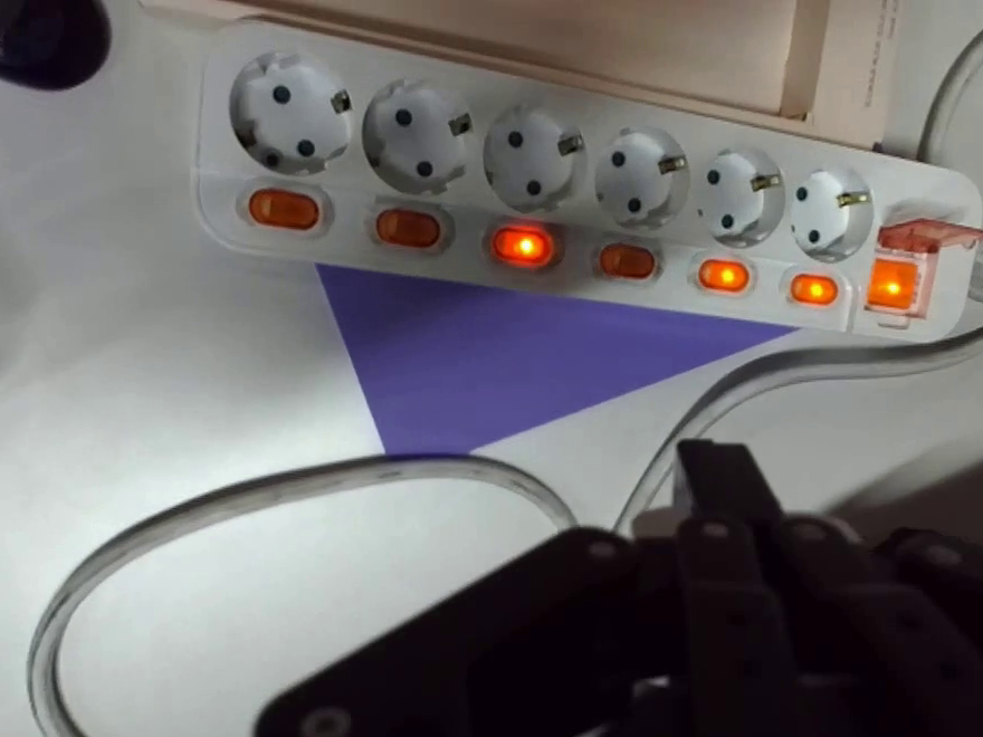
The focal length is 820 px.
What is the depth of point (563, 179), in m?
0.32
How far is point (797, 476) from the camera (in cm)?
40.2
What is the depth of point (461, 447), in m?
0.35
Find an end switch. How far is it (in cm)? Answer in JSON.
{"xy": [893, 285], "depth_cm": 35.1}
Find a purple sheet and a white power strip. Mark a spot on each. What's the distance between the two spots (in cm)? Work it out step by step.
Purple sheet: pixel (521, 356), depth ≈ 35.2 cm
White power strip: pixel (565, 179), depth ≈ 31.7 cm
Offset in the image plane ≈ 6.9 cm
Depth offset = 35.2 − 31.7 = 3.5 cm
Distance = √(offset in the image plane² + depth offset²) = √(6.9² + 3.5²) = 7.7 cm
